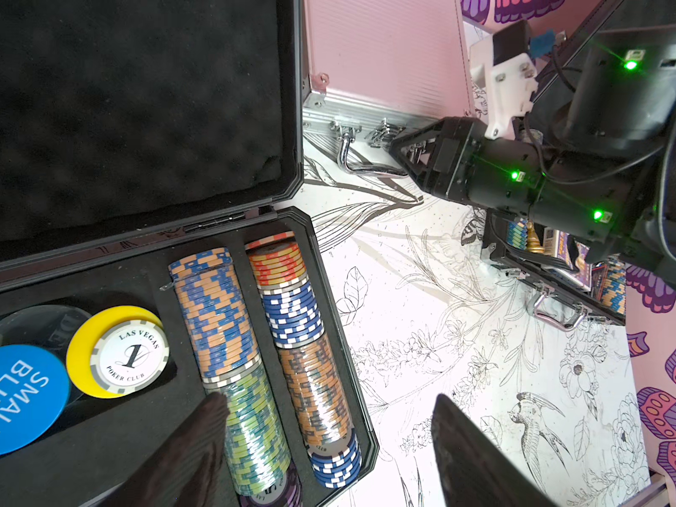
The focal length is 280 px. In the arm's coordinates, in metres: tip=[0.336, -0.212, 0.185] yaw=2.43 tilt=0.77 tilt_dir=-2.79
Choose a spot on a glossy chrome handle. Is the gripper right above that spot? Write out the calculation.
Glossy chrome handle: at (367, 170)
Spot straight below the gripper: (261, 357)
Offset right in the image ≈ 0.124 m
Offset up in the image ≈ 0.175 m
Image right, in the arm's axes = (cos(yaw), sin(yaw)) = (cos(2.43), sin(2.43)) = (-0.757, 0.653)
Image up, in the arm's axes = (-sin(yaw), cos(yaw)) = (-0.653, -0.757)
Move = offset right × image right + offset up × image up = 0.124 × (-0.757, 0.653) + 0.175 × (-0.653, -0.757) = (-0.208, -0.052) m
New position = tip + move = (0.336, -0.212) + (-0.208, -0.052) = (0.128, -0.264) m
Distance to move = √((-0.208)² + (-0.052)²) = 0.214 m
Lined up (within 0.02 m)? 0.214 ≥ 0.02, so no
